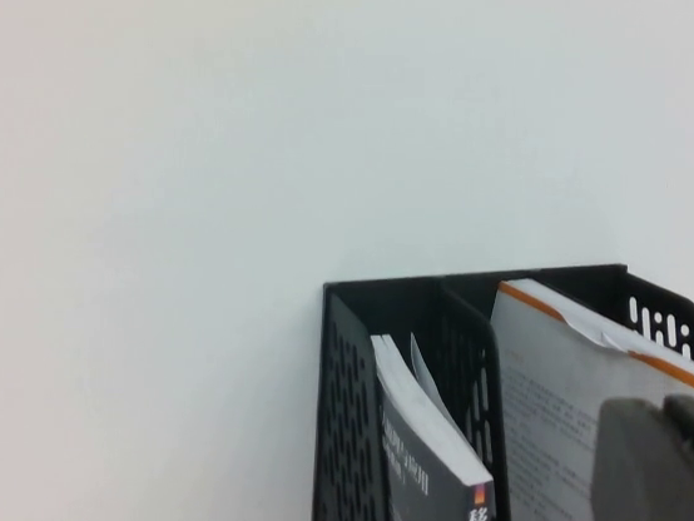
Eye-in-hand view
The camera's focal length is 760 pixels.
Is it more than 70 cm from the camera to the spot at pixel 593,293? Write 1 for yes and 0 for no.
0
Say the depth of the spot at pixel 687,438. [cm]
Approximately 9.6 cm.
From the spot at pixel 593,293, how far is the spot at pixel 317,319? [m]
I get 0.211 m.
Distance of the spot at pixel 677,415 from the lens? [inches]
Estimated at 4.0 in.
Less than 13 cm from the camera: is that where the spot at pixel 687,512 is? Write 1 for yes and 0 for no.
1
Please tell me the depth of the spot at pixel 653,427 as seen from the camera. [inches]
Depth: 3.8 in.
